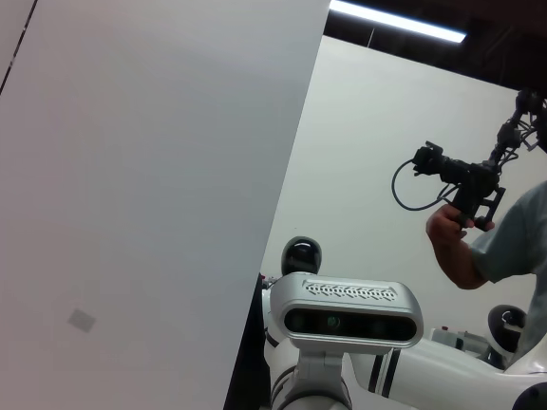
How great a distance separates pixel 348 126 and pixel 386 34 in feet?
5.167

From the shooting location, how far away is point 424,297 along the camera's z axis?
128.74 inches

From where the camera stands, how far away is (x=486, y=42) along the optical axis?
4444 mm

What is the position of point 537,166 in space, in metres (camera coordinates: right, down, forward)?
(1.564, -0.229, 3.461)

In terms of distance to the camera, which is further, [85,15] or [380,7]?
[380,7]

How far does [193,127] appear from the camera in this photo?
799 mm

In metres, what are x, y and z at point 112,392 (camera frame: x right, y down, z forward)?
(-0.199, 0.232, 0.721)

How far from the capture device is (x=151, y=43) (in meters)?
0.815

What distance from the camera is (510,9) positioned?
399.3 centimetres

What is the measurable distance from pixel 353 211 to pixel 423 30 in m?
2.010

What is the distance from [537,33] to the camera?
13.572 ft

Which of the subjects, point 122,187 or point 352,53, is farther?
point 352,53

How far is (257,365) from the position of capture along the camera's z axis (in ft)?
4.892

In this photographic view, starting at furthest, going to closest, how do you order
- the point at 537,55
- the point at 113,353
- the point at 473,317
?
1. the point at 537,55
2. the point at 473,317
3. the point at 113,353

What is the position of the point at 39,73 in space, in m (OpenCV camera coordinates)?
(-0.315, -0.177, 0.786)

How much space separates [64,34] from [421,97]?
10.014 feet

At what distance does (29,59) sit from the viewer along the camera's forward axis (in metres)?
0.788

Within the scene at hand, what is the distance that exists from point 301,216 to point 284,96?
2.460 metres

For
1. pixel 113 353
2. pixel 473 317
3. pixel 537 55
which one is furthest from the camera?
pixel 537 55

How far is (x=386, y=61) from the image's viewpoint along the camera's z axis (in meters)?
3.605

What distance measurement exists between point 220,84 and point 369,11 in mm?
4059

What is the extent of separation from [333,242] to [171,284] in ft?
8.396

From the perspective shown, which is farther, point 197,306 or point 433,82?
point 433,82
